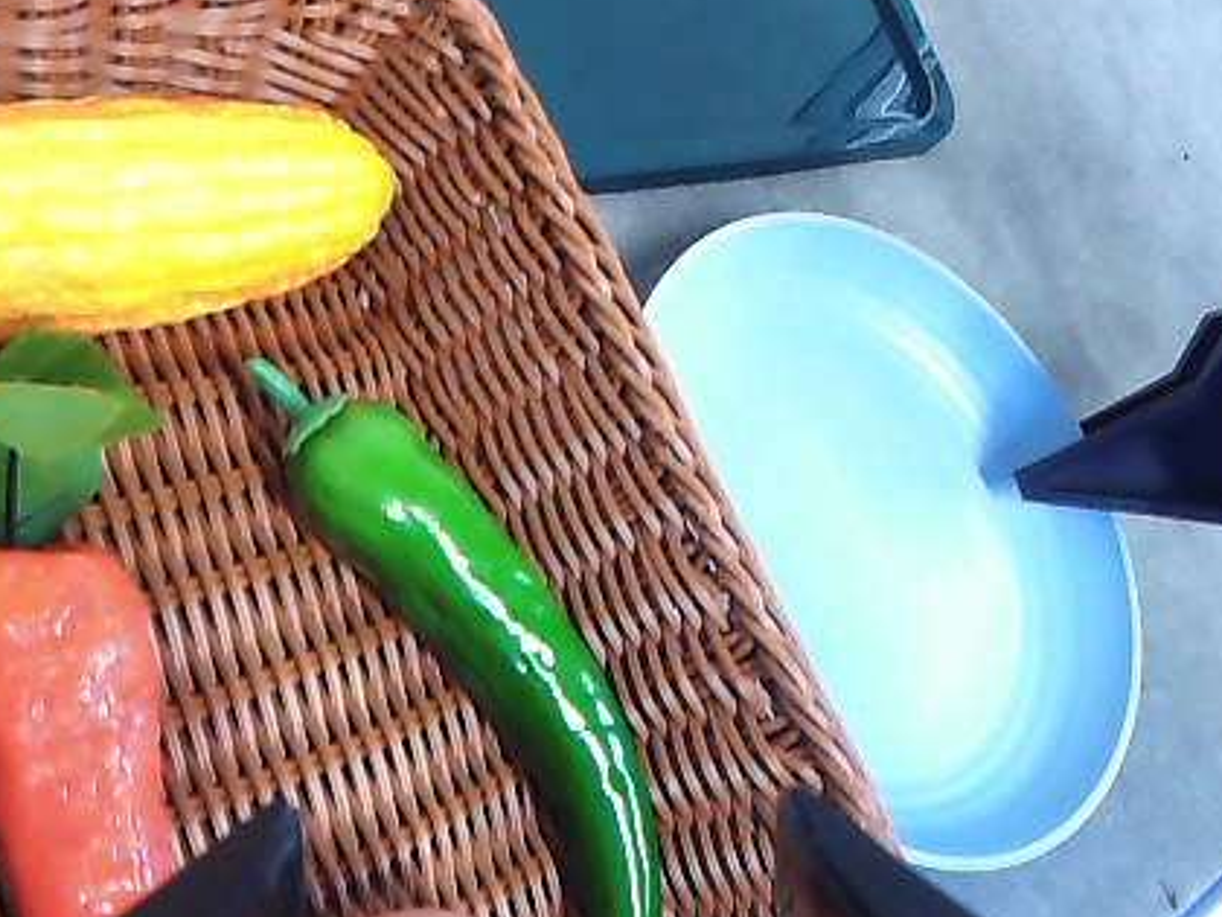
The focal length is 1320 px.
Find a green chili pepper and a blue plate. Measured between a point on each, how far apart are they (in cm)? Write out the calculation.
Green chili pepper: pixel (487, 624), depth ≈ 29.2 cm
Blue plate: pixel (917, 574), depth ≈ 42.4 cm
Gap across the image ≈ 13.1 cm
Depth gap = 42.4 − 29.2 = 13.2 cm
Straight-line distance = √(gap across the image² + depth gap²) = √(13.1² + 13.2²) = 18.6 cm
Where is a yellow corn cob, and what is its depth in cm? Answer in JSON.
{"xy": [68, 211], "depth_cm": 25.2}
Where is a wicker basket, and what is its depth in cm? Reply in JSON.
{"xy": [461, 193], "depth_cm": 32.6}
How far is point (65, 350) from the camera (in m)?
0.252
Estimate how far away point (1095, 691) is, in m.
0.427
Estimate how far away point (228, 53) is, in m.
0.307
